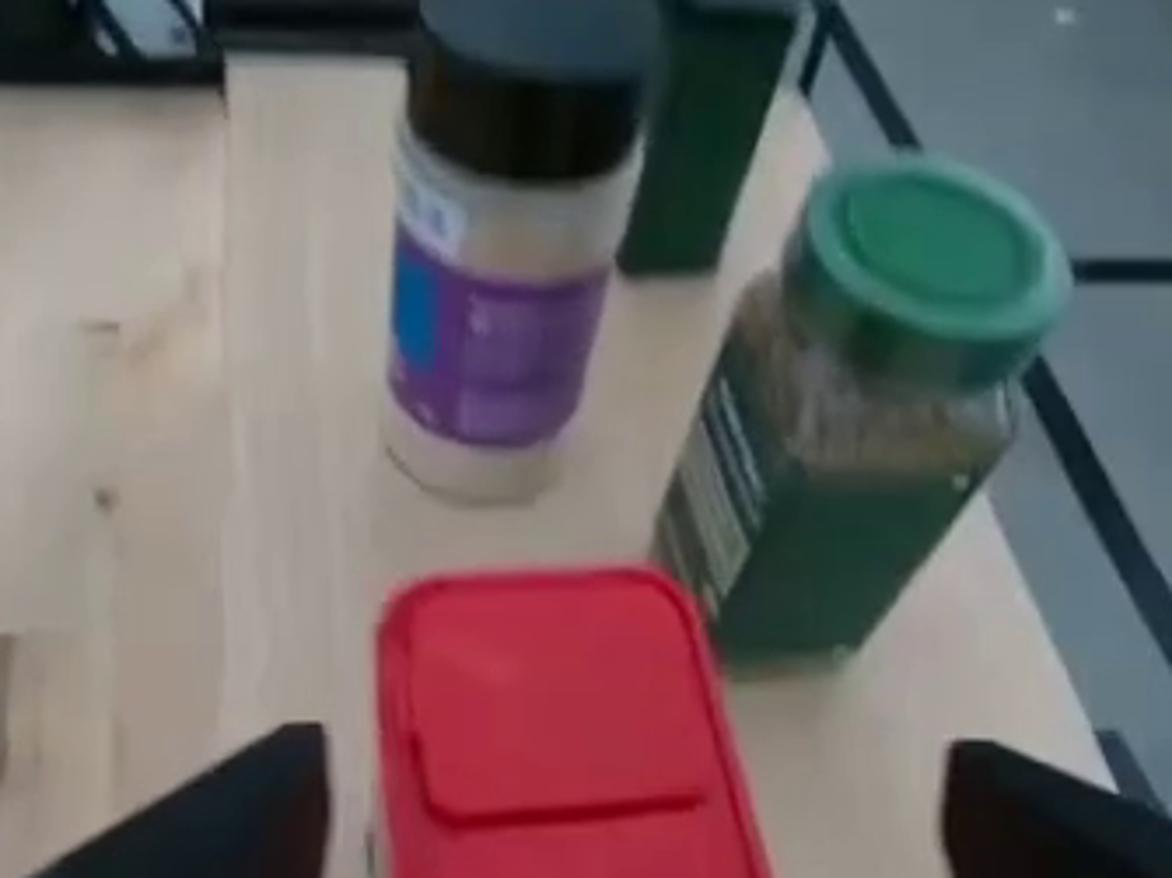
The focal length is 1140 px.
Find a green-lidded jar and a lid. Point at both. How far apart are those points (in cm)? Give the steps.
Green-lidded jar: pixel (855, 418), depth: about 18.7 cm
Lid: pixel (544, 33), depth: about 19.2 cm
Gap in the image plane: about 8.4 cm
Depth gap = 19.2 - 18.7 = 0.5 cm
Distance = sqrt(gap in the image plane^2 + depth gap^2) = sqrt(8.4^2 + 0.5^2) = 8.4 cm
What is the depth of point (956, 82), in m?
2.284
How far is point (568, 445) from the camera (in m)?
0.278
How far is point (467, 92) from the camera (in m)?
0.190
